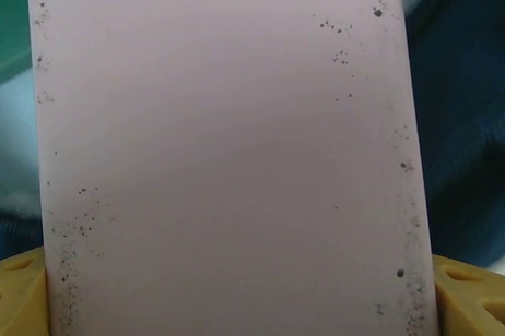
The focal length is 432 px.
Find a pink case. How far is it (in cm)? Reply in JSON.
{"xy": [225, 76], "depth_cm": 7.2}
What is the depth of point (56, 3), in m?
0.073
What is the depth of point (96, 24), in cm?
7.3
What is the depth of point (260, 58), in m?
0.072
